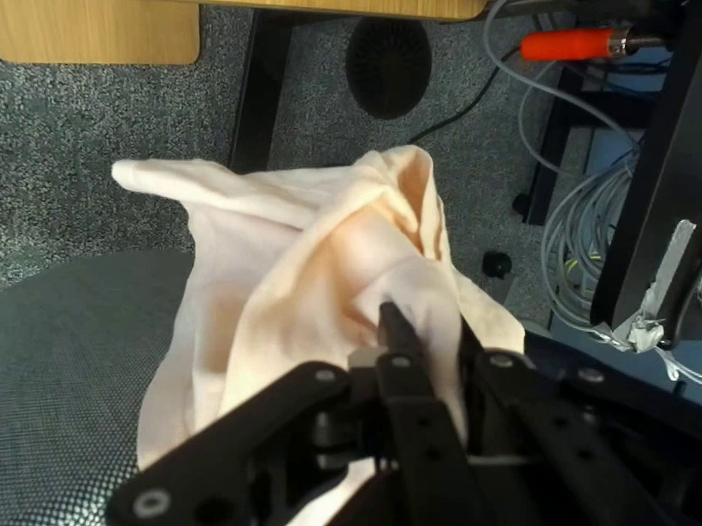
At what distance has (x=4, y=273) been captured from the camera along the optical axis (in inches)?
32.11

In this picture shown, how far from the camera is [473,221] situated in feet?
4.453

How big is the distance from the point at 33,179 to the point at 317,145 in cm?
50.1

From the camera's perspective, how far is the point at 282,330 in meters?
0.163

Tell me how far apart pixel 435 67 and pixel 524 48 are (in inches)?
30.02

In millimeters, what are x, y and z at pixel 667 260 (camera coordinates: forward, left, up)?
(329, -187, 2)

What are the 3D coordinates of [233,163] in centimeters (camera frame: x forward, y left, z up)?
(91.1, 20.2, 17.1)

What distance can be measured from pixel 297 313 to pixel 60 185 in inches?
31.77

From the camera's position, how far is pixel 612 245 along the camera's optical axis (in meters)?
0.316

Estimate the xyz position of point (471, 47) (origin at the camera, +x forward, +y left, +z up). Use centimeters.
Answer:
(120.1, -26.3, 47.6)

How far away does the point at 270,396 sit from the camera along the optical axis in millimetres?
111

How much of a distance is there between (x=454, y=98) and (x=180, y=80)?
614mm

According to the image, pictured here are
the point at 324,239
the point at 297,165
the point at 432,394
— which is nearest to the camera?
the point at 432,394

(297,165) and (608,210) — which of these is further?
(297,165)

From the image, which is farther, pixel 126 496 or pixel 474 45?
pixel 474 45

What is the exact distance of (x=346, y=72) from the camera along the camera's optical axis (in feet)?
3.420

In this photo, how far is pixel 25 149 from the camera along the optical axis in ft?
2.587

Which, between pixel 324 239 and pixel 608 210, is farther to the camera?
pixel 608 210

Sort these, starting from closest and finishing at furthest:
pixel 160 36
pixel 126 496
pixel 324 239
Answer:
pixel 126 496
pixel 324 239
pixel 160 36

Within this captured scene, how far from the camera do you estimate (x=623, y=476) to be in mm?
84

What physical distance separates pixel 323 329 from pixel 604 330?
0.748 feet

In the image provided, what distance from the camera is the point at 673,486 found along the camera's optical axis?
10.8 cm

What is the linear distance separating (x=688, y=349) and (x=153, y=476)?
46.8cm
